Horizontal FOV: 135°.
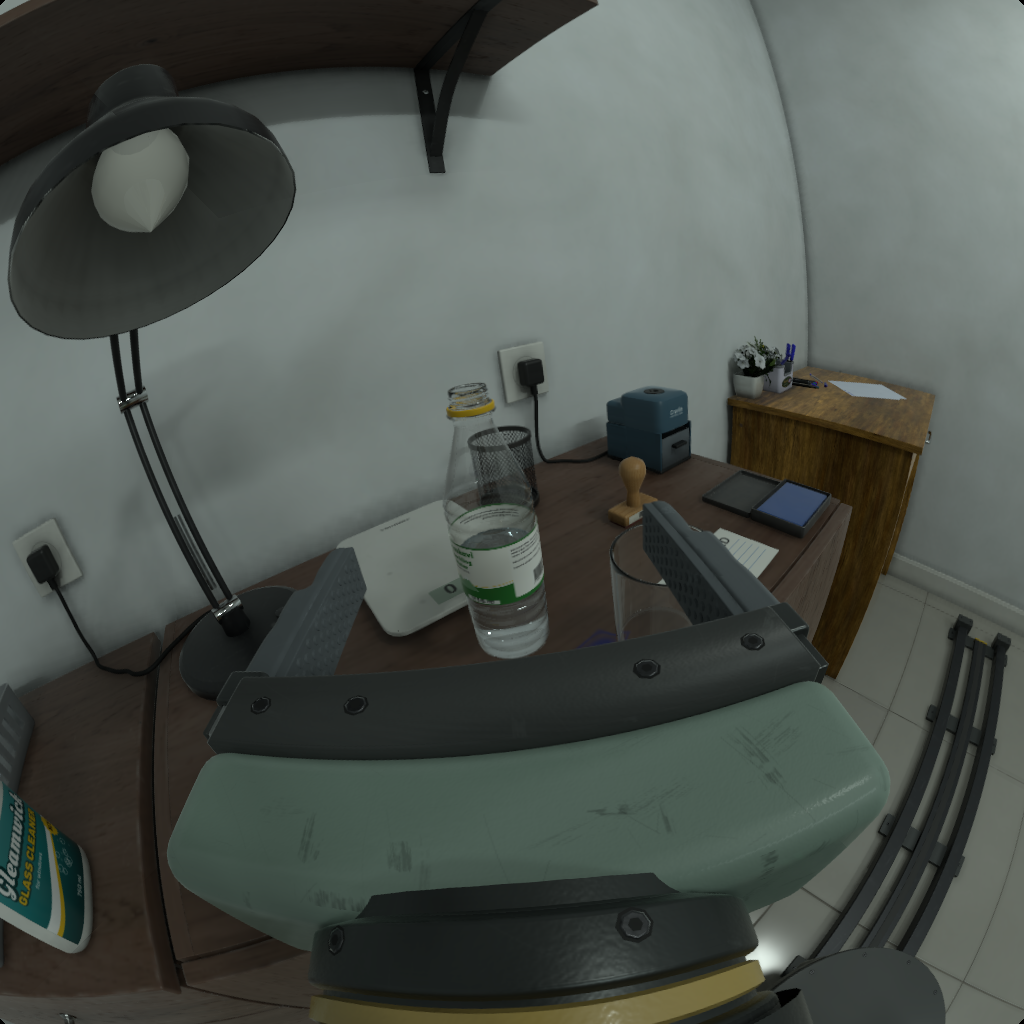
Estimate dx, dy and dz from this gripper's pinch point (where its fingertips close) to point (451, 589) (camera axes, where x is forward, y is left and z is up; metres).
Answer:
(0.244, 0.053, -0.060)

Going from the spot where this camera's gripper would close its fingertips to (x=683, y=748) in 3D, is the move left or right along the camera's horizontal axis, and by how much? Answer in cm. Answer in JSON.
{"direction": "right", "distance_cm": 2.8}

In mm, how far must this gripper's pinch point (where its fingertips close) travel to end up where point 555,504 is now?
412

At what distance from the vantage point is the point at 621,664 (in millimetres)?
69

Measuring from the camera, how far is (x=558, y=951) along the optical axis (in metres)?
0.024

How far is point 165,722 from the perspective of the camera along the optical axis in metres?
0.290

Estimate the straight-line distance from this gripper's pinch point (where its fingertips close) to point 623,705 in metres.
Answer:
0.106

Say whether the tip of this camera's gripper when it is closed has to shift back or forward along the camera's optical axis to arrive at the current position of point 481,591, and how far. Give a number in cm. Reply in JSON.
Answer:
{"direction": "forward", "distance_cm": 14.3}

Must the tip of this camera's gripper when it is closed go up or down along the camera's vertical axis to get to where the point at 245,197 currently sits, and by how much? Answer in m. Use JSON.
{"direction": "up", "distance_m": 0.176}

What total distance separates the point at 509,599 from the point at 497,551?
0.042m

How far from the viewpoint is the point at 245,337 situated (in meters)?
0.414

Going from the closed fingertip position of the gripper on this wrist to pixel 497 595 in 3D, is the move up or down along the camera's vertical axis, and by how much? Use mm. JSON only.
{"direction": "down", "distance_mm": 45}

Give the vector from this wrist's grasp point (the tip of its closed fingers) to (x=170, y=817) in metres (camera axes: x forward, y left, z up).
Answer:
(0.039, 0.262, -0.224)

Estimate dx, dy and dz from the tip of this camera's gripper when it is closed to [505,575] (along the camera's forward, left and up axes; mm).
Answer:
(134, 0, -30)

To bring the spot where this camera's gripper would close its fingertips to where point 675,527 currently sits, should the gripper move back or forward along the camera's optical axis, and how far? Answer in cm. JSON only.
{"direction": "back", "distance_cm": 2.6}

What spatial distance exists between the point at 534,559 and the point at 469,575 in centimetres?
4.8

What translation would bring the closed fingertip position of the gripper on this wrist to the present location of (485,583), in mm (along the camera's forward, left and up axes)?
(138, 14, -36)

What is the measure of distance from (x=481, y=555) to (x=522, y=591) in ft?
0.143

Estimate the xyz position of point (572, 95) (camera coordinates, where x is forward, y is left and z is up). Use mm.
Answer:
(510, -107, 734)

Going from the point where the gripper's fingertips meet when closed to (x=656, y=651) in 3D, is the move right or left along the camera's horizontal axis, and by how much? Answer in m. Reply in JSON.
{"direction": "right", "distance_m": 0.030}
